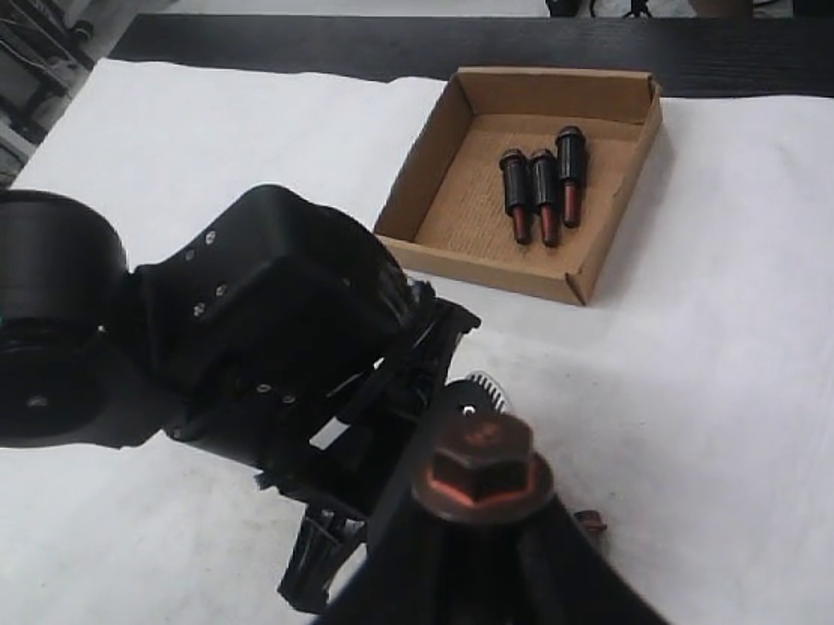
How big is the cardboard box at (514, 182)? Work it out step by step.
True span ≈ 16.0 cm
Edge pixels: (475, 281), (560, 69)
Apparent span = √((560 - 475)² + (281 - 69)²) = 228 px
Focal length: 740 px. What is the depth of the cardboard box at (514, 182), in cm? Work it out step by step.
Distance from the camera = focal length × true span / apparent span = 740 × 16.0 / 228 = 51.9 cm
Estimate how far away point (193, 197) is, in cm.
67.0
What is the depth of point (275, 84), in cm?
69.9
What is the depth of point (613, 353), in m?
0.44
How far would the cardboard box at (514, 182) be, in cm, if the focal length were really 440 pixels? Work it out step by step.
Distance from the camera = focal length × true span / apparent span = 440 × 16.0 / 228 = 30.9 cm
